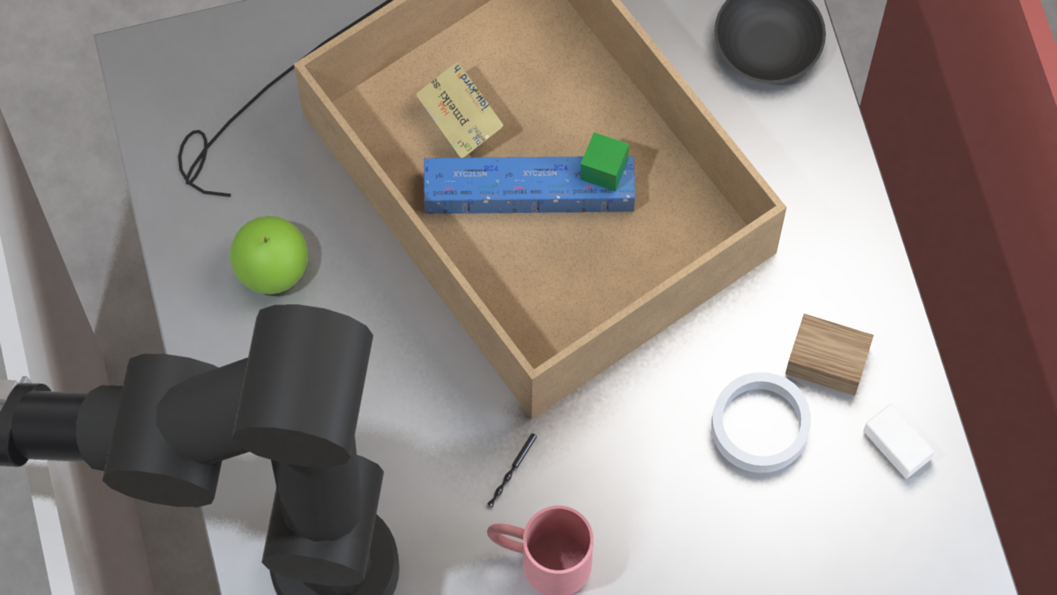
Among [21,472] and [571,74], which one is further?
[21,472]

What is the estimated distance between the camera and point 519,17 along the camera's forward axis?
117.03 inches

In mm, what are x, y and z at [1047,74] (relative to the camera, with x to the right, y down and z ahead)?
(509, -219, 2841)

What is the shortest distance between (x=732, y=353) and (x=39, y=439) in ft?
2.457

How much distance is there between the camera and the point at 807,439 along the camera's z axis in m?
2.800

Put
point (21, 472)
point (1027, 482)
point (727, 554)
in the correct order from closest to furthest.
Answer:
1. point (727, 554)
2. point (1027, 482)
3. point (21, 472)

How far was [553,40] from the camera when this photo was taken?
9.723 feet

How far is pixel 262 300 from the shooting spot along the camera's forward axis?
112.88 inches

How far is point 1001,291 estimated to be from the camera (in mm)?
3214

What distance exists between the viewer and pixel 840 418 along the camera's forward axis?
2824mm

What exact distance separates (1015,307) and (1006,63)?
32.4 cm

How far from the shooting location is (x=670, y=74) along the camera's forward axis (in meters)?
2.822

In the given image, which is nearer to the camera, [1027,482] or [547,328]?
[547,328]

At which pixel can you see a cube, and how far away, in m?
[604, 161], 2.836 m

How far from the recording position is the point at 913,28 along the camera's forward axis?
3.327 metres

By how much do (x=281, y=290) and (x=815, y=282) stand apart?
528 millimetres

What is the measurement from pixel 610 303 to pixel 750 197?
175 mm

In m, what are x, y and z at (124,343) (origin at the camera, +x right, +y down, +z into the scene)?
(-0.535, 0.061, 3.840)
